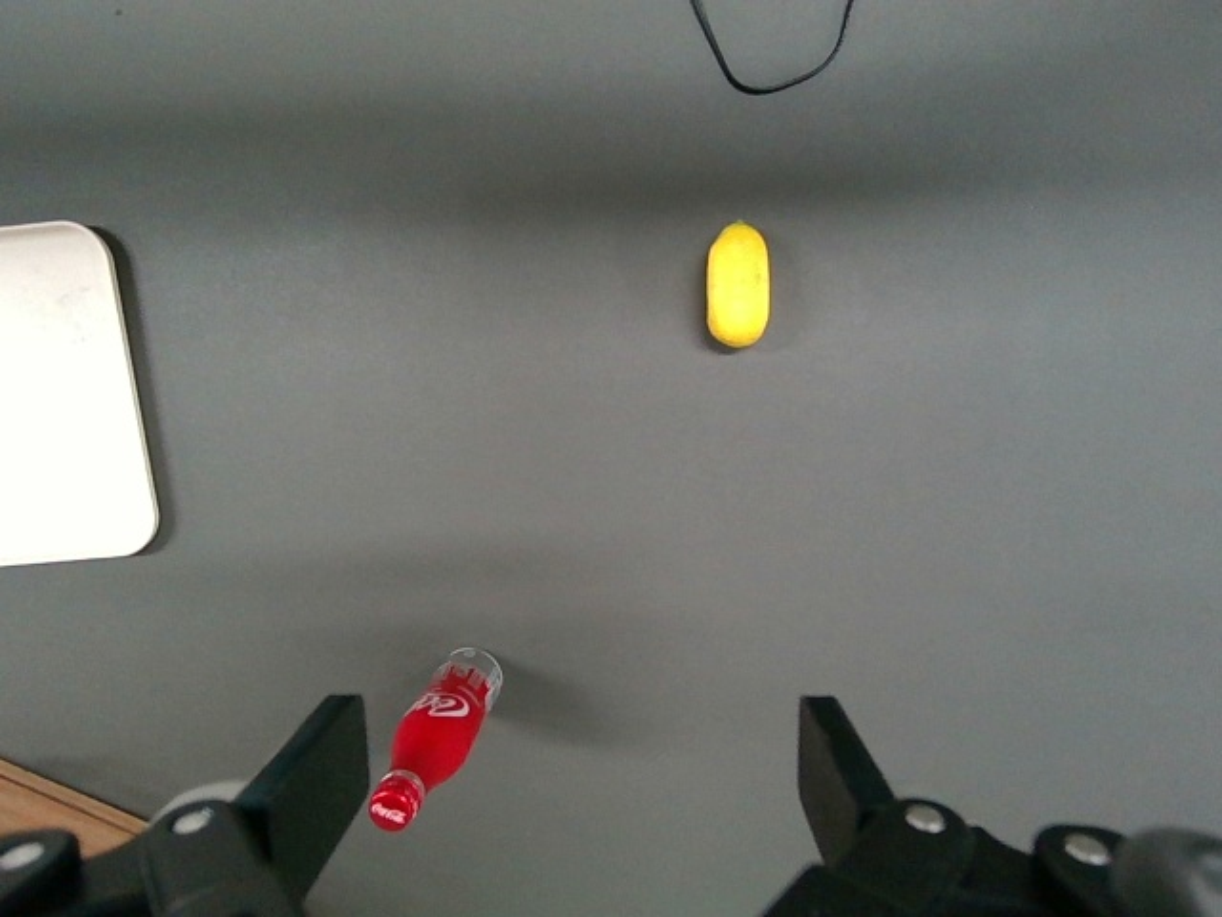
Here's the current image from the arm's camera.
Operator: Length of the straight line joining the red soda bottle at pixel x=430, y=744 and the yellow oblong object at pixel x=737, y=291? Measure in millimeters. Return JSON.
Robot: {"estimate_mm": 353}
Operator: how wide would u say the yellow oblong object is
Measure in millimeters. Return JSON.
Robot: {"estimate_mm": 39}
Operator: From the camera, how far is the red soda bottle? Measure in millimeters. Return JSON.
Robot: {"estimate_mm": 480}
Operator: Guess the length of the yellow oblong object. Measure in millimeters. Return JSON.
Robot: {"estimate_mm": 85}
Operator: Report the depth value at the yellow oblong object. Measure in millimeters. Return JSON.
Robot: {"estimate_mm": 504}
